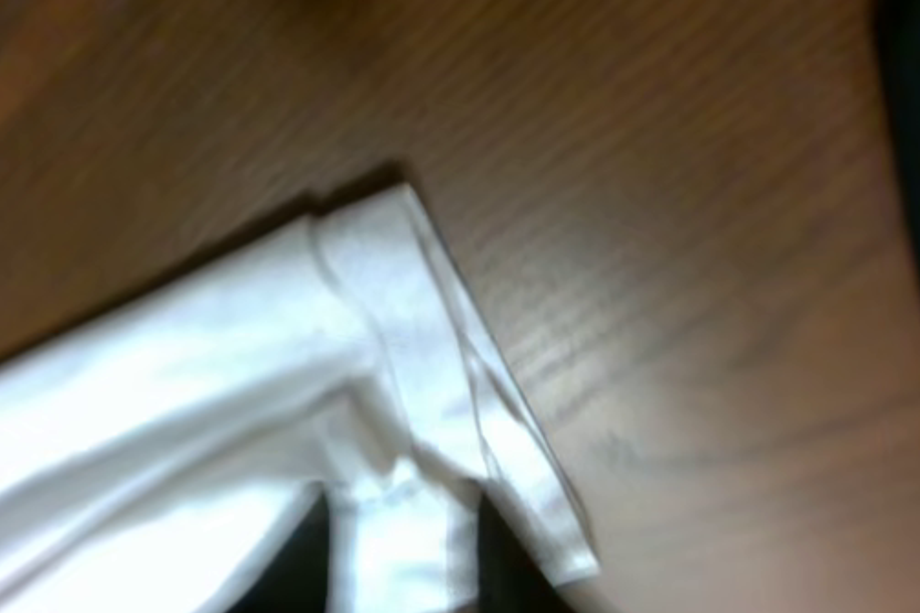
| the white cloth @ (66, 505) lateral offset from jaws | Left 11.4cm. |
| estimated depth of the white cloth | 19.8cm. |
